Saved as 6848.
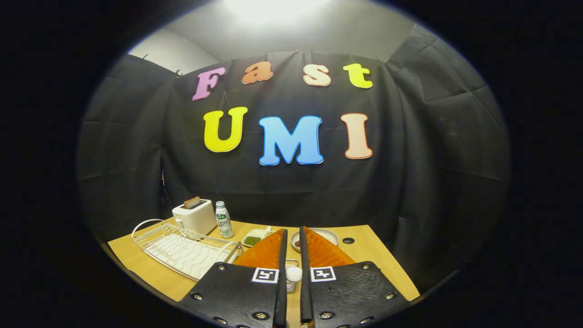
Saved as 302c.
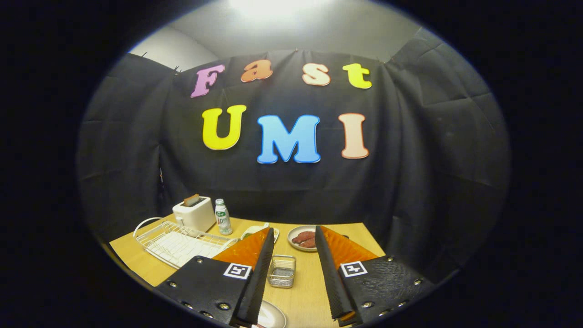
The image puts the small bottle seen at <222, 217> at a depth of 56 centimetres.
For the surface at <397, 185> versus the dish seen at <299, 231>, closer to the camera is the dish seen at <299, 231>.
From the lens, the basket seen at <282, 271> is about 35 centimetres away.
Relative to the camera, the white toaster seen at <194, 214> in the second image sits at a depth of 50 centimetres.
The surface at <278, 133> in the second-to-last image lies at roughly 78 centimetres from the camera.
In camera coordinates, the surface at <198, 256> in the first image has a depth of 36 centimetres.
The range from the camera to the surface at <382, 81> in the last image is 72 centimetres.
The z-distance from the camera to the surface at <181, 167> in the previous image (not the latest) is 80 centimetres.
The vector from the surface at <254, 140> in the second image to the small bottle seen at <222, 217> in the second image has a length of 49 centimetres.
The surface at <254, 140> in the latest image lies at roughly 79 centimetres from the camera.
